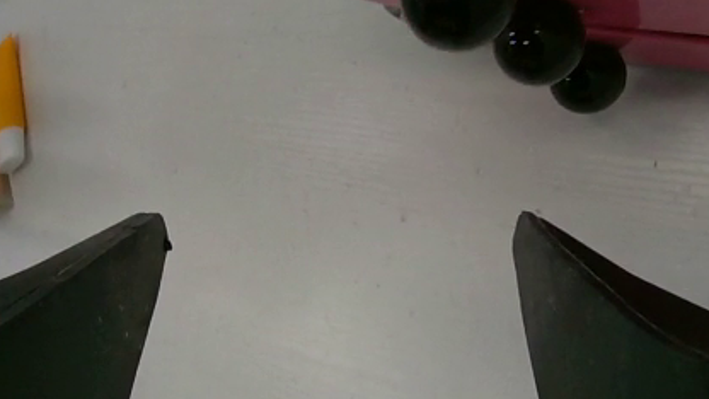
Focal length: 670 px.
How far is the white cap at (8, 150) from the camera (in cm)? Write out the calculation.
True size ≈ 3.7 cm
Opposite edges: (8, 128), (8, 173)
Size in the image = 173 - 128 = 45 px
Distance = focal length × true size / size in the image = 670 × 3.7 / 45 = 55.1 cm
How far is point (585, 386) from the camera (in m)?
0.105
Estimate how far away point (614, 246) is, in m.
0.289
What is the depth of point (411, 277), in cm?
34.3
